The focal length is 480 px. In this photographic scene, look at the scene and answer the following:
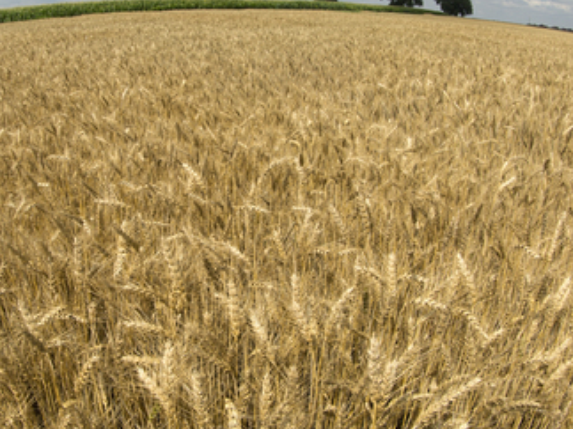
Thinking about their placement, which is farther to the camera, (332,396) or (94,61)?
(94,61)

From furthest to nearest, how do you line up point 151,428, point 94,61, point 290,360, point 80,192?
point 94,61 > point 80,192 > point 290,360 > point 151,428

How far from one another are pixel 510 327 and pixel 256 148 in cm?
189

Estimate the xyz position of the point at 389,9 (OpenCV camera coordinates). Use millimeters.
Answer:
(11386, -23717, 56744)

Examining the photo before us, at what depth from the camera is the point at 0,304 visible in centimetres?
158

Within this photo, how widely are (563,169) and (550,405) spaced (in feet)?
7.29

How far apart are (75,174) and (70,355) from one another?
1.50 metres

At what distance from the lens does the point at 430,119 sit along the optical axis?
14.9ft

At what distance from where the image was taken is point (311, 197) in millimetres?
2655

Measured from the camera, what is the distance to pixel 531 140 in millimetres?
4263

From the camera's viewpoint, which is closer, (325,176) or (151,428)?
(151,428)

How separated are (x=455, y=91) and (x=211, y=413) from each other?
5.28 metres

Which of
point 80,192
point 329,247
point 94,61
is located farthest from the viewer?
point 94,61

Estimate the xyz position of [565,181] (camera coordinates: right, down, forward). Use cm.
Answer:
(163, -20, 311)

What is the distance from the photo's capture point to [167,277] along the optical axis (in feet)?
5.20

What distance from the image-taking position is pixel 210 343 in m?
1.48

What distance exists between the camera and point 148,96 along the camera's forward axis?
15.5 ft

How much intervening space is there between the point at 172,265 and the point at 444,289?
90 cm

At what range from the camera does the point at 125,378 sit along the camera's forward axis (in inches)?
55.9

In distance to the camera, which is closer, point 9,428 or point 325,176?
point 9,428

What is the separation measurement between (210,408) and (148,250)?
31.9 inches

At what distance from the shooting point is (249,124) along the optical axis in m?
3.85

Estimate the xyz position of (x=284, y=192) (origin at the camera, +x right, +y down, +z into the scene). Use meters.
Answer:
(-0.03, -0.13, 2.77)
